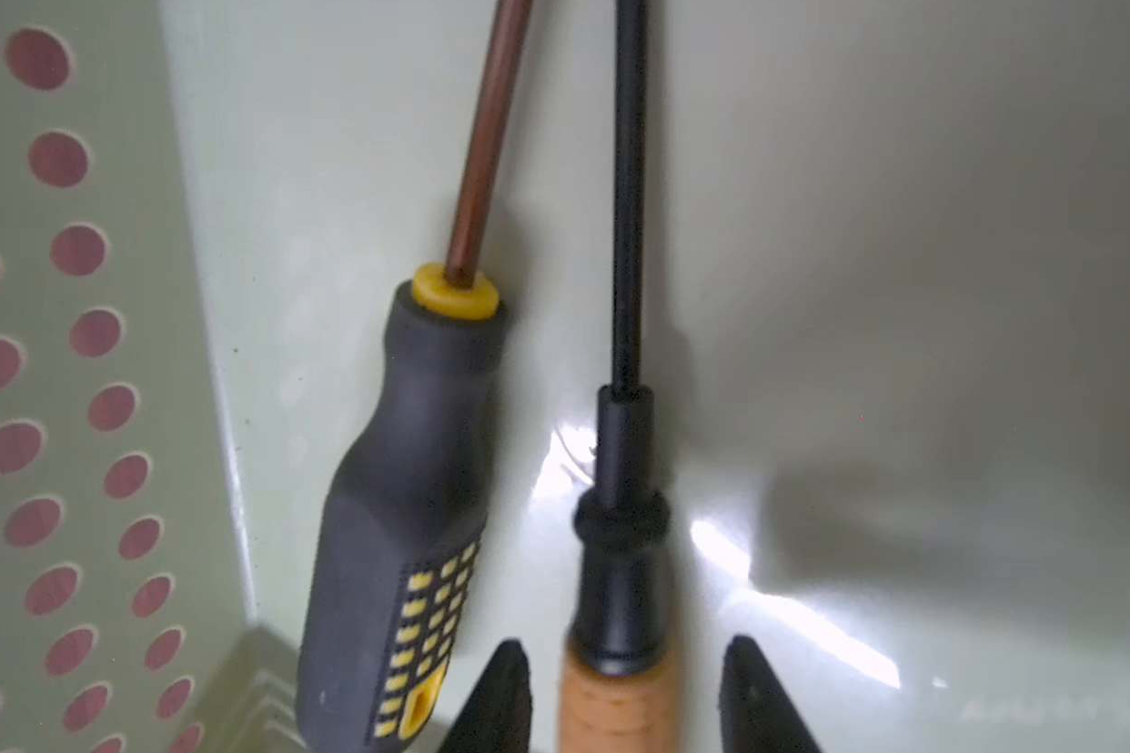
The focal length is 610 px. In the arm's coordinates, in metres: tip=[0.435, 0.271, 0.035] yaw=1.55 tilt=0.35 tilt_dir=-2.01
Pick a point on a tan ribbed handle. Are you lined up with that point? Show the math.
Tan ribbed handle: pixel (620, 737)
Spot straight below the gripper: (655, 644)
Offset right in the image ≈ -0.005 m
Offset up in the image ≈ -0.015 m
Image right, in the arm's axes = (cos(yaw), sin(yaw)) = (cos(1.55), sin(1.55)) = (0.021, 1.000)
Image up, in the arm's axes = (-sin(yaw), cos(yaw)) = (-1.000, 0.021)
Move = offset right × image right + offset up × image up = -0.005 × (0.021, 1.000) + (-0.015) × (-1.000, 0.021) = (0.015, -0.005) m
New position = tip + move = (0.435, 0.271) + (0.015, -0.005) = (0.450, 0.266) m
Distance to move = √(0.015² + (-0.005)²) = 0.016 m
Lined up (within 0.02 m)? 0.016 < 0.02, so yes
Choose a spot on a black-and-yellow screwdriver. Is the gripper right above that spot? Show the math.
Black-and-yellow screwdriver: pixel (402, 548)
Spot straight below the gripper: (655, 644)
Offset right in the image ≈ -0.043 m
Offset up in the image ≈ 0.012 m
Image right, in the arm's axes = (cos(yaw), sin(yaw)) = (cos(1.55), sin(1.55)) = (0.021, 1.000)
Image up, in the arm's axes = (-sin(yaw), cos(yaw)) = (-1.000, 0.021)
Move = offset right × image right + offset up × image up = -0.043 × (0.021, 1.000) + 0.012 × (-1.000, 0.021) = (-0.013, -0.043) m
New position = tip + move = (0.435, 0.271) + (-0.013, -0.043) = (0.422, 0.228) m
Distance to move = √((-0.013)² + (-0.043)²) = 0.045 m
Lined up (within 0.02 m)? 0.045 ≥ 0.02, so no
